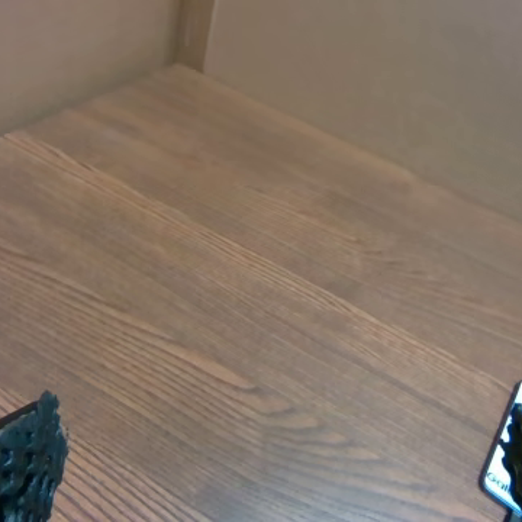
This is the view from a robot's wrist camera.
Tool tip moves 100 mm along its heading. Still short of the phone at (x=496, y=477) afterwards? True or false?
True

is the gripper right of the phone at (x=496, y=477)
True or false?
False

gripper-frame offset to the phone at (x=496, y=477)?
Right: 192 mm / down: 298 mm / forward: 232 mm

